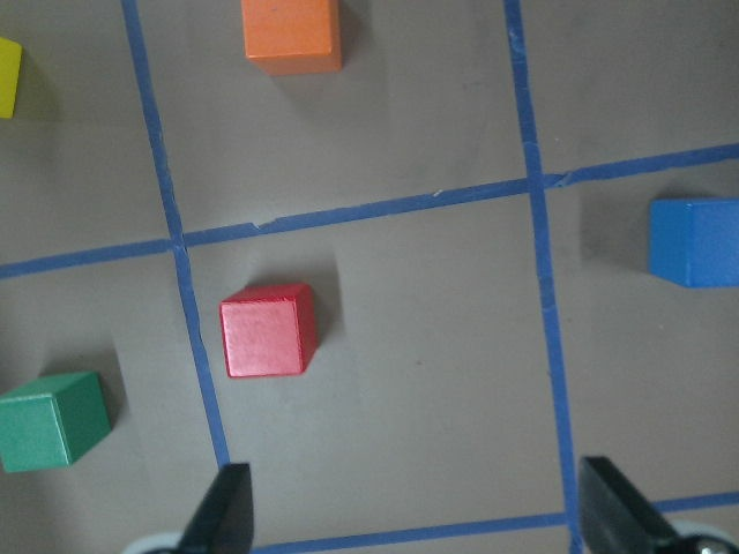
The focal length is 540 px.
<question>If you subtract the horizontal image position of the blue block near (694, 242) from that of the red block near (268, 322), measured from the left edge, is the result positive?</question>
<answer>no</answer>
<question>Someone behind the camera has a finger on the red block near (268, 322). Should I tell them to slide it right or left to reach the blue block near (694, 242)?</question>
<answer>right</answer>
